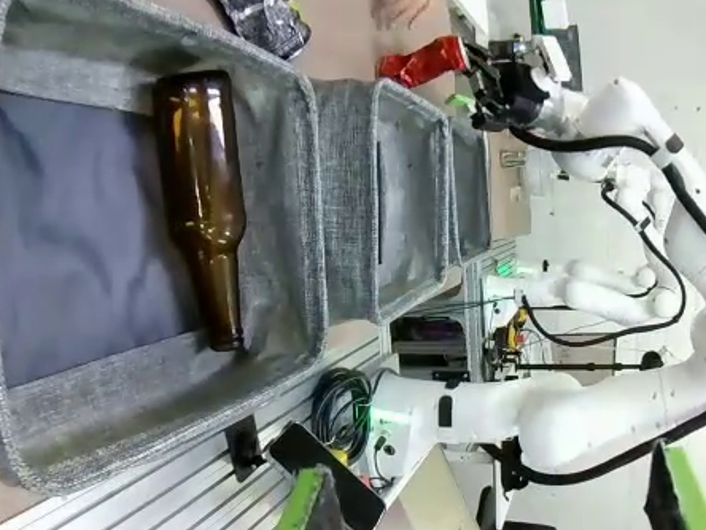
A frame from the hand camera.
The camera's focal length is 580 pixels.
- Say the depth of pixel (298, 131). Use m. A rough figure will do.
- About 0.44 m
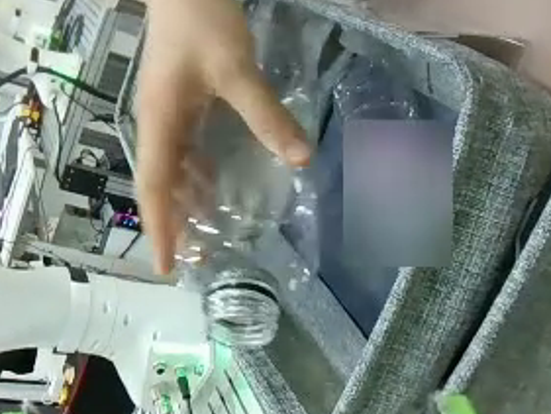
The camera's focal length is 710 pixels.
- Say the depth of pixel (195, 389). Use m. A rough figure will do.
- About 0.94 m
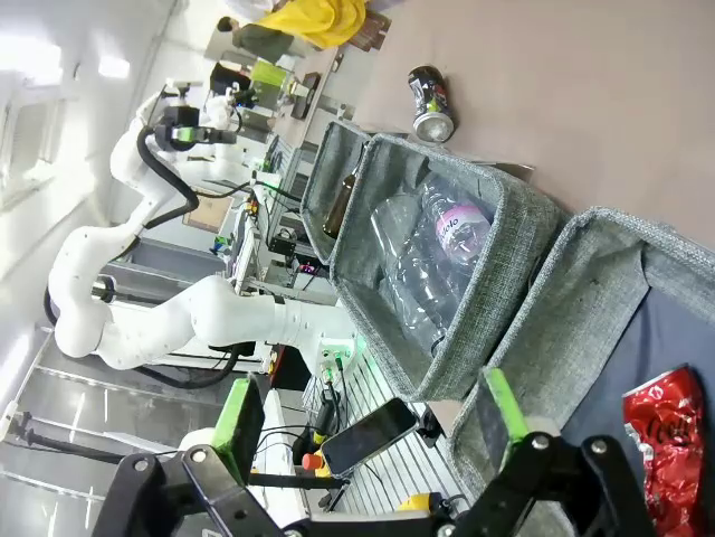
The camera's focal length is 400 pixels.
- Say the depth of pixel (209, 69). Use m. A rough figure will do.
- About 4.36 m
